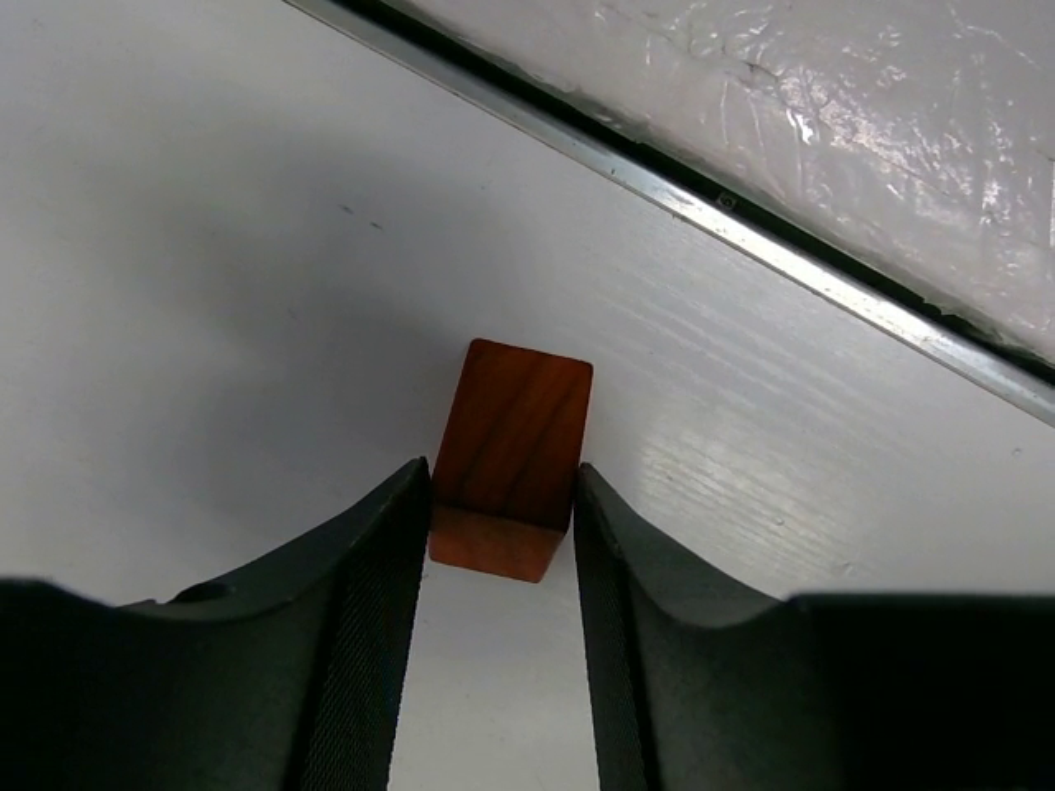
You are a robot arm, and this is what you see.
(1) Let's figure out how wide the reddish-brown block is. I need it in mm. Number only.
Solution: 29
(2) What is the maximum extent of the reddish-brown block, in mm? Number only.
Solution: 55
(3) Give me the depth of the reddish-brown block. I need it in mm. Number only.
Solution: 140
(4) please estimate depth for the metal rail
I need it in mm. Number only.
Solution: 141
